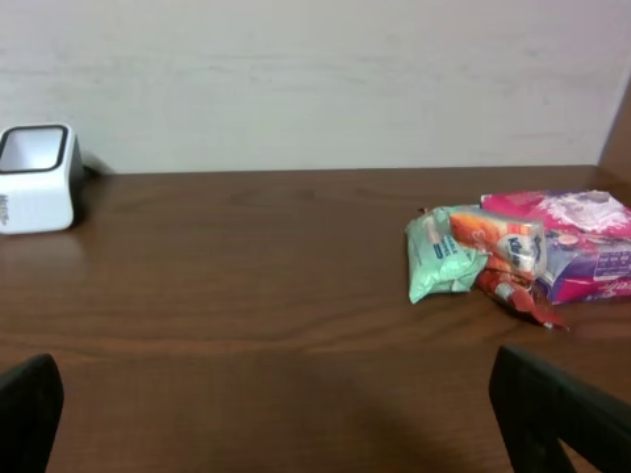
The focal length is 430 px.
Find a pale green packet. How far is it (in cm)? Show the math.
Location: (446, 263)
Endpoints: (409, 256), (481, 253)
Size in the image = sqrt((481 - 409)**2 + (256 - 253)**2) = 72 px
Actual size ~ 6.2 cm
Distance from the camera = focal length * actual size / size in the image = 430 * 6.2 / 72 = 37.0 cm
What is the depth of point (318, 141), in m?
0.60
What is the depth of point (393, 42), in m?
0.54
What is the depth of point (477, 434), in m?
0.27
